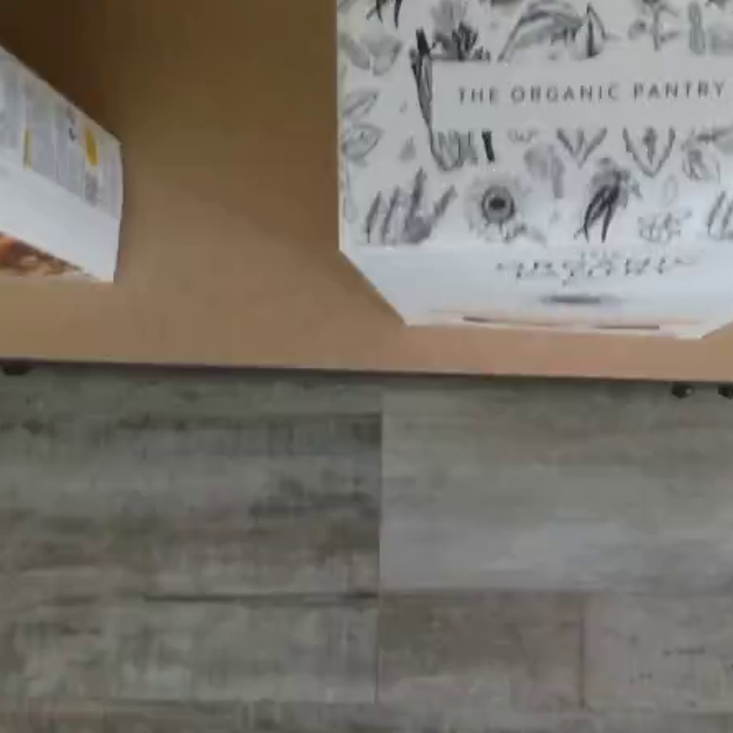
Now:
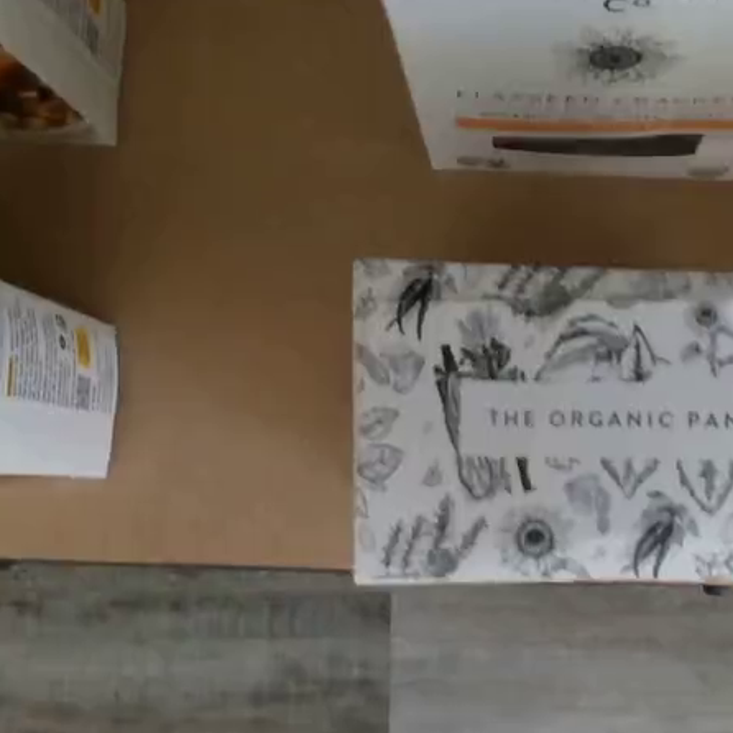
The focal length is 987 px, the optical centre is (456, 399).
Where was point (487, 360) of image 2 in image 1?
[456, 43]
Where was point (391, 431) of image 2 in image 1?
[371, 111]
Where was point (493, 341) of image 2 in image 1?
[462, 25]
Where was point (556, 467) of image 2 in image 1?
[516, 139]
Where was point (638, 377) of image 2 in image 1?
[590, 53]
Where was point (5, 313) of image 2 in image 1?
[21, 86]
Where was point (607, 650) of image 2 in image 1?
[583, 465]
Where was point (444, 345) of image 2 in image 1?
[418, 30]
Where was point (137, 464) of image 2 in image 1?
[141, 270]
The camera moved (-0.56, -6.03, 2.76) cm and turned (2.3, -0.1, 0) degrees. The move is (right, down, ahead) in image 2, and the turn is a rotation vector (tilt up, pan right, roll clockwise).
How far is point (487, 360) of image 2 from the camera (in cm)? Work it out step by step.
Same point in image 1: (456, 43)
Lens distortion: small
Corrected for the turn = (456, 43) rotated by (-2.3, 0.1, 0) degrees = (458, 87)
Parallax in y = 87 - 360 = -273 px
Pixels from centre = 87 - 399 = -312 px
Depth = (focal length × move down - pixels from centre × move ahead) / parallax = (987 × (-6.03) - (-312) × 2.76) / (-273) = (-5951.61 - (-861.12)) / (-273) = -5090.49 / (-273) = 18.6 cm
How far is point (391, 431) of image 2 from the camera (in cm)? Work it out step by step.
Same point in image 1: (371, 111)
Lens distortion: small
Corrected for the turn = (371, 111) rotated by (-2.3, 0.1, 0) degrees = (374, 154)
Parallax in y = 154 - 431 = -277 px
Pixels from centre = 154 - 399 = -245 px
Depth = (focal length × move down - pixels from centre × move ahead) / parallax = (987 × (-6.03) - (-245) × 2.76) / (-277) = (-5951.61 - (-676.2)) / (-277) = -5275.41 / (-277) = 19.0 cm
